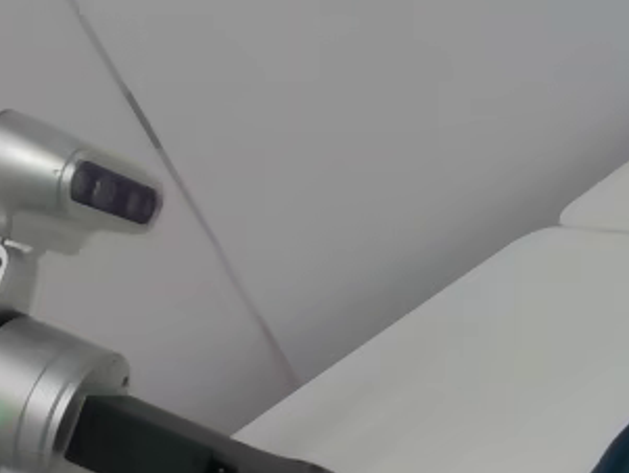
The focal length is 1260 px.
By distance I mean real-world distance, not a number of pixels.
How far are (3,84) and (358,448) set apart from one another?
13.35 inches

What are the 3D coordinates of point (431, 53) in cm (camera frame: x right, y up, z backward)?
(8.5, 13.3, -92.4)

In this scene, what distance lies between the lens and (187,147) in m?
0.886

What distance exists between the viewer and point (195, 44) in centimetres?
87.7

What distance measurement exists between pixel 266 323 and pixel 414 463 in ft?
0.856

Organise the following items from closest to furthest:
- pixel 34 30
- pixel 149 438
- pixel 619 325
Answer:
pixel 149 438 → pixel 619 325 → pixel 34 30

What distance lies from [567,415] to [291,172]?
333 millimetres

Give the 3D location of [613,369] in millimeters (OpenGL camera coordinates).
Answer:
(155, -69, -661)

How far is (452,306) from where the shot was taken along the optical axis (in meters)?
0.866

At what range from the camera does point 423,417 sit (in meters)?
0.729

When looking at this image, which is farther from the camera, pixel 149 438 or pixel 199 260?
pixel 199 260

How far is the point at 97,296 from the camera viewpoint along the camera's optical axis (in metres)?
0.879

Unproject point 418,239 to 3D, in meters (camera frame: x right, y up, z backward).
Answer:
(0.078, -0.002, -0.942)

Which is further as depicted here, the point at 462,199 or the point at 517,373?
the point at 462,199

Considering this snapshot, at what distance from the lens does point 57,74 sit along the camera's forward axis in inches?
33.52

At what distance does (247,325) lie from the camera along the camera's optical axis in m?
0.915

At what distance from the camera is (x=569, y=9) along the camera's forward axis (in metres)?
0.948

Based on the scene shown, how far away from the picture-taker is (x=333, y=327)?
3.063 ft

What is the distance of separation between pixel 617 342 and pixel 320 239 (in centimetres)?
28.8

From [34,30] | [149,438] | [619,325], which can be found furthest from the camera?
[34,30]

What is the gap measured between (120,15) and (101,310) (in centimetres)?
20.3

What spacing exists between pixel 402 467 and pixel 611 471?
0.509 feet

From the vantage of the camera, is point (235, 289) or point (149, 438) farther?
point (235, 289)
